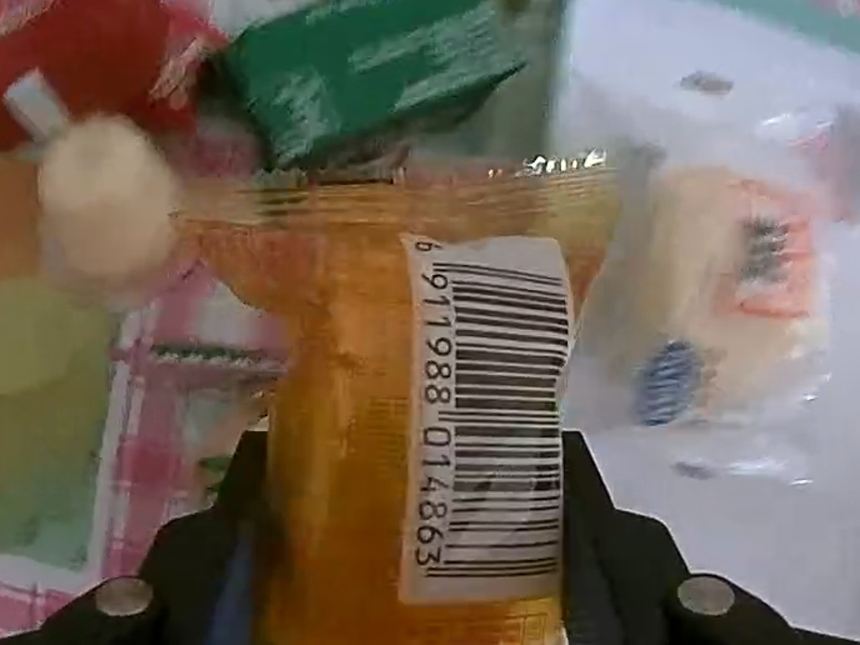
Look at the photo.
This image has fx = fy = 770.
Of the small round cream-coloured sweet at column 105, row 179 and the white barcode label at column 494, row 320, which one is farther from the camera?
the small round cream-coloured sweet

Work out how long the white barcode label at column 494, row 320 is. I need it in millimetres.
approx. 50mm

